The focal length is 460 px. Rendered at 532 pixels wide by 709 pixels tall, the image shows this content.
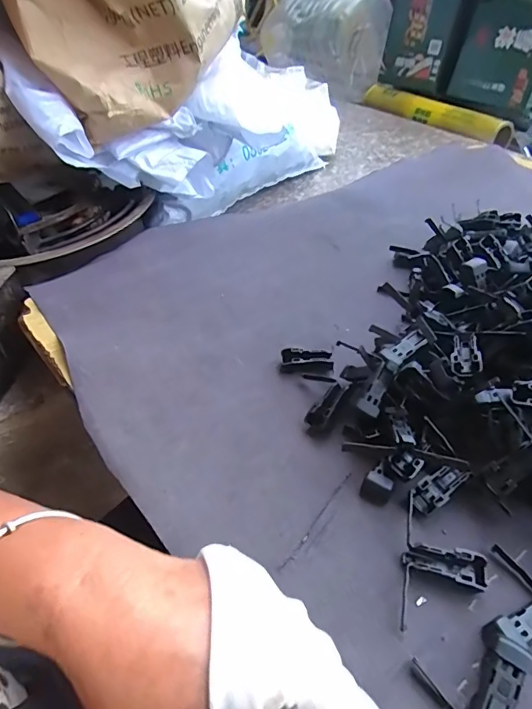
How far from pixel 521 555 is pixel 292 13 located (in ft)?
5.086

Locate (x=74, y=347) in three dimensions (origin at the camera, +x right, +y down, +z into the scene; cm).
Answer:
(-17.9, -0.7, 43.4)

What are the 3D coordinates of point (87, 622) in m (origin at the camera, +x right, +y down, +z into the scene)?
(-0.069, 0.104, 0.179)

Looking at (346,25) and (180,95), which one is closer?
(180,95)

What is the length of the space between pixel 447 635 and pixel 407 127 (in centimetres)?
115.4

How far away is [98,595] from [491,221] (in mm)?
549

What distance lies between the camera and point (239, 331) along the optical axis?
1.542 feet

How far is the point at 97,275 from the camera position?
0.532 metres

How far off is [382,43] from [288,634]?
1487mm

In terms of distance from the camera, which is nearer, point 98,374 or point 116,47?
point 98,374

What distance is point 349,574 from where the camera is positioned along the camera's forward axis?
0.968 feet

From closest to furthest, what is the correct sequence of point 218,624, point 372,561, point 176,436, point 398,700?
point 218,624 → point 398,700 → point 372,561 → point 176,436

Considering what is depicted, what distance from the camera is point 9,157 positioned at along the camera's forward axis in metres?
0.522

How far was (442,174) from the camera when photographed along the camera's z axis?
0.766 metres

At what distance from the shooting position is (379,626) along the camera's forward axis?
0.271m

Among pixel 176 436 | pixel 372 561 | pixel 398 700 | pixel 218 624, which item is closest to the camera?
pixel 218 624

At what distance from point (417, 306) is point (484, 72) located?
1.085 metres

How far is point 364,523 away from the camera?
323mm

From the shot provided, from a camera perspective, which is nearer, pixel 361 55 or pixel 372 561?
pixel 372 561

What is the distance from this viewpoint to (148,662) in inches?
6.72

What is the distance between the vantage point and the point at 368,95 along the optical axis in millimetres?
1301

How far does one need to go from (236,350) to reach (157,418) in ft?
0.344

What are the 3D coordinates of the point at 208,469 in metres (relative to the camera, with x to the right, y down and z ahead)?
(-0.043, 0.085, 0.344)
